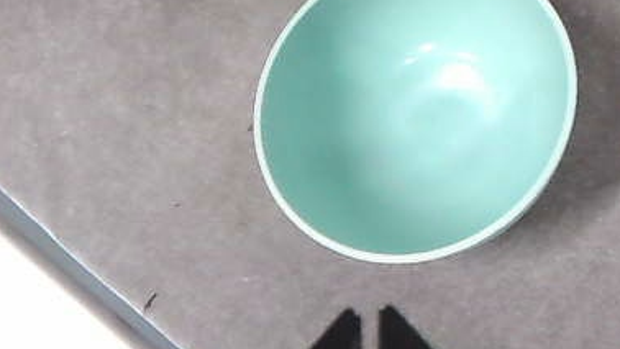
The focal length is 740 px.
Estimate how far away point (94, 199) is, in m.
0.367
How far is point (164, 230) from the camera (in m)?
0.348
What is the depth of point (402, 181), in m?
0.312
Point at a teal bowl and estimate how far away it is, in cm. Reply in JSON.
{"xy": [415, 100], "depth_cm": 32.0}
